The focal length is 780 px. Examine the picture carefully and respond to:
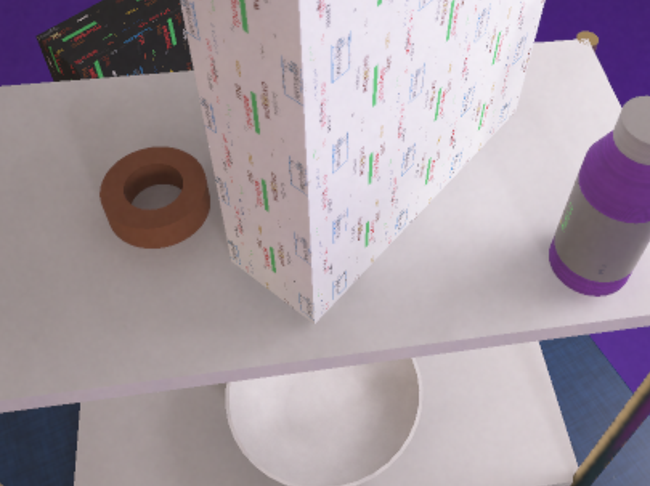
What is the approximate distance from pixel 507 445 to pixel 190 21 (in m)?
0.505

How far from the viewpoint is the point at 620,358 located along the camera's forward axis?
5.028ft

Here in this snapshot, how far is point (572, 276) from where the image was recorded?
1.330ft

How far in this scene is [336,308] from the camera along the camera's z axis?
0.410 m

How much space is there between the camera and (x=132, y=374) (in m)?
0.392

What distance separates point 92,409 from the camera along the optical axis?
696 mm

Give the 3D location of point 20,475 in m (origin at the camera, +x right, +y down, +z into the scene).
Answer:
(-0.249, 0.189, 0.681)

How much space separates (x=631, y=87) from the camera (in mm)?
1944

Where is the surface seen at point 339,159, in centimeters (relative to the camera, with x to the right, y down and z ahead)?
(0.6, -3.4, 31.6)

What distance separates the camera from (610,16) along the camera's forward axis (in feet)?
6.881

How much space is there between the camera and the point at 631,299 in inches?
16.12

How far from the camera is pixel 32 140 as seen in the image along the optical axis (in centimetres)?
47.6

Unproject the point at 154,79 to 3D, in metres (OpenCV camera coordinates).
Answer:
(-0.110, -0.106, 0.504)
